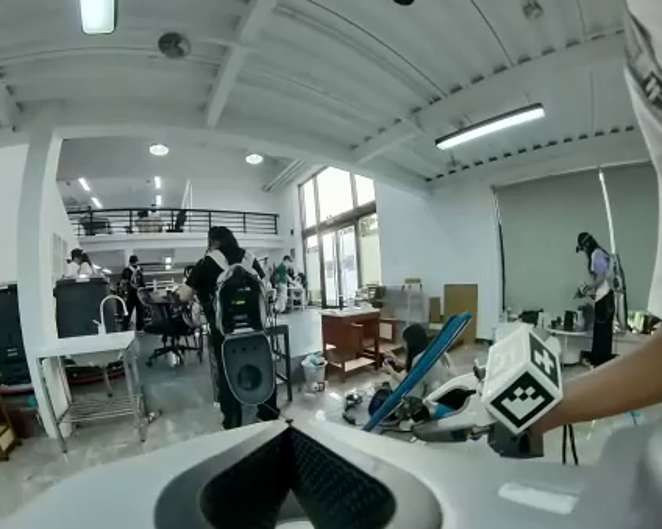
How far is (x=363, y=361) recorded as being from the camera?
270.3 cm

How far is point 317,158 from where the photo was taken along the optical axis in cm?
286.3

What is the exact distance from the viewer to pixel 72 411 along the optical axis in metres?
0.937

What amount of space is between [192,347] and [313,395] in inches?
62.54

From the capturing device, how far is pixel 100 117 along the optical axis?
133.2cm

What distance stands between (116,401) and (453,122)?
14.723 ft

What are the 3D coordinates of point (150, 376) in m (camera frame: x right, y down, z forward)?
(-1.715, 1.046, 1.676)

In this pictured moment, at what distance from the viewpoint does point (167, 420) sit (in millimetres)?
1392

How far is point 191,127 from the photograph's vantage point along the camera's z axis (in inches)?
73.43

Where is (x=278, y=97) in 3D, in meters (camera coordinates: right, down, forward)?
(-0.428, -1.611, 2.046)

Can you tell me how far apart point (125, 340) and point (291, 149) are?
2504 millimetres

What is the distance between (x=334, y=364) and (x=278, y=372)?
64.6 centimetres

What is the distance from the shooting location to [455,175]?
13.215 feet

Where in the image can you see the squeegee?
[427, 362]

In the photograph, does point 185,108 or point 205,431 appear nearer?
point 205,431

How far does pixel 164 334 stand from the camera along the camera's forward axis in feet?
7.164

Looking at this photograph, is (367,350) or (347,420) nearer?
(347,420)

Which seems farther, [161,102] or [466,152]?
[466,152]
